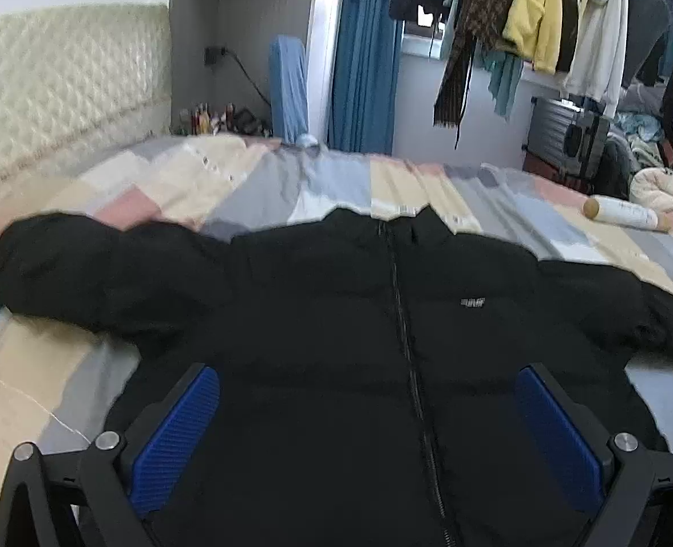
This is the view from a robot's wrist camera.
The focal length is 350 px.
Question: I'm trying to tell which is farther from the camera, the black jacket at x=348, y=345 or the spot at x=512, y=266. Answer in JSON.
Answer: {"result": "spot at x=512, y=266"}

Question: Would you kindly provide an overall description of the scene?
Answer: A black zip-up garment lies spread out on a bed covered with a patchwork-patterned sheet in pastel colours. Two dark gripper fingers with blue pads are visible at the lower left and lower right. In the background there are a blue curtain, hanging clothes, a suitcase and a pile of fabric.

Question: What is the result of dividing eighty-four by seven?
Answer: Twelve

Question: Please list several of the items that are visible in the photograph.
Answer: Jacket, bed, curtain, hanging clothes, suitcase, white cylinder

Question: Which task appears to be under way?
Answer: Probably folding or handling a garment

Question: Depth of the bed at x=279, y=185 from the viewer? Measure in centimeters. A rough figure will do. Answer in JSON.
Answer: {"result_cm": 75}

